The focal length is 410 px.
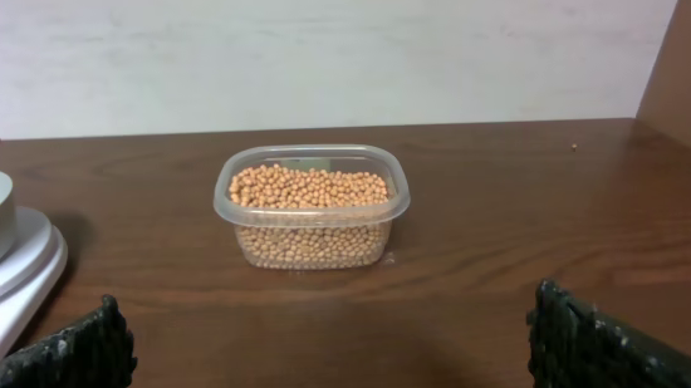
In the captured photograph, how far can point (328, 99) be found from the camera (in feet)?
1.950

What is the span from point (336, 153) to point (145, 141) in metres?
0.331

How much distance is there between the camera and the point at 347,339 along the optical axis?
0.293m

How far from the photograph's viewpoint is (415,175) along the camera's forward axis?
0.501 metres

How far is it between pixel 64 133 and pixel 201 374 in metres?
0.488

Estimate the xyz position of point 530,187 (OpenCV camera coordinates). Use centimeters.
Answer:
(21.2, -0.7, 48.0)

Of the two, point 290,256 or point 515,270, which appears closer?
point 290,256

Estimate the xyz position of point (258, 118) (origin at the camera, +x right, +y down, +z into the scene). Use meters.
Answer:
(-0.130, -0.112, 0.596)

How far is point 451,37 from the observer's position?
22.37 inches

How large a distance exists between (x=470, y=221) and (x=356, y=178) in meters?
0.130

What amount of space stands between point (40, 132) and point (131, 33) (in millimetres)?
212

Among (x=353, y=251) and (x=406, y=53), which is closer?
(x=353, y=251)

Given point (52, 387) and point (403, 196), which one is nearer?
point (52, 387)

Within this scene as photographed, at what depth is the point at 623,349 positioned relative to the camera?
0.069 metres

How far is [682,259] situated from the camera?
37.9 centimetres

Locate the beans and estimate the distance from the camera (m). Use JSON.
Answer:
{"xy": [308, 186], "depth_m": 0.373}

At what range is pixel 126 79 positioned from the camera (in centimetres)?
54.2

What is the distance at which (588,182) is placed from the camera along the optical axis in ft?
1.612
